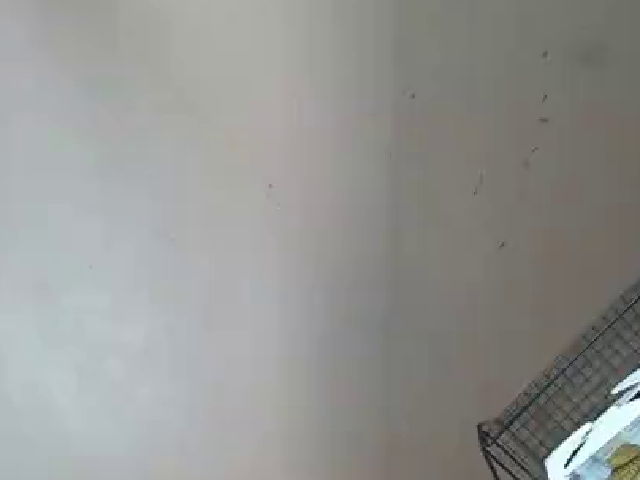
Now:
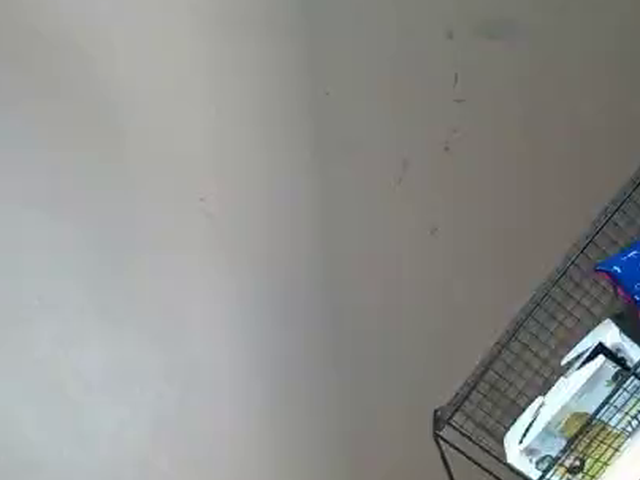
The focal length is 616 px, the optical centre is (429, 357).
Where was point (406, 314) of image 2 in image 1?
[463, 325]
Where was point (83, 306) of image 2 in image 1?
[135, 277]
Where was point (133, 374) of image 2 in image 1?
[177, 352]
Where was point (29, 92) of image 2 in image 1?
[112, 56]
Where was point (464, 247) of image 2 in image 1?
[531, 266]
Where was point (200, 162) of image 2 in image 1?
[276, 147]
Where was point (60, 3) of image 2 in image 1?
out of view
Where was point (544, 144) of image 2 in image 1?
[623, 174]
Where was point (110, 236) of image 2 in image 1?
[173, 211]
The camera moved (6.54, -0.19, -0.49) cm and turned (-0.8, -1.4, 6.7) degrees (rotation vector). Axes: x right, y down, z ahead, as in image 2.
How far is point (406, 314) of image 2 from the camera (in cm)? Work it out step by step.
In image 1: (463, 325)
Lens distortion: small
Corrected for the turn = (463, 325) rotated by (0.8, 1.4, -6.7) degrees = (474, 312)
Disparity in x = 474 - 406 = 68 px
Pixels from centre = 474 - 429 = 45 px
Depth = (focal length · move right - pixels from centre · move ahead) / disparity = (616 · 6.54 - 45 · (-0.49)) / 68 = (4028.64 - (-22.05)) / 68 = 4050.69 / 68 = 59.6 cm
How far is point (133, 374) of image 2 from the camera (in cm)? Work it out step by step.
In image 1: (177, 352)
Lens distortion: small
Corrected for the turn = (177, 352) rotated by (0.8, 1.4, -6.7) degrees = (195, 372)
Disparity in x = 195 - 133 = 62 px
Pixels from centre = 195 - 429 = -234 px
Depth = (focal length · move right - pixels from centre · move ahead) / disparity = (616 · 6.54 - (-234) · (-0.49)) / 62 = (4028.64 - 114.66) / 62 = 3913.98 / 62 = 63.1 cm
